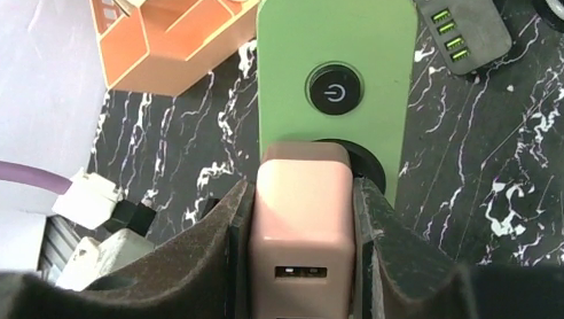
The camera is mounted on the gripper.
the spot at (x=344, y=103) depth (from camera): 14.3 centimetres.
camera range to the spot at (x=114, y=259): 18.8 centimetres.
which farther the spot at (x=465, y=0) vs the spot at (x=430, y=67): The spot at (x=430, y=67).
deeper object, the spot at (x=541, y=271) vs the spot at (x=313, y=132): The spot at (x=313, y=132).
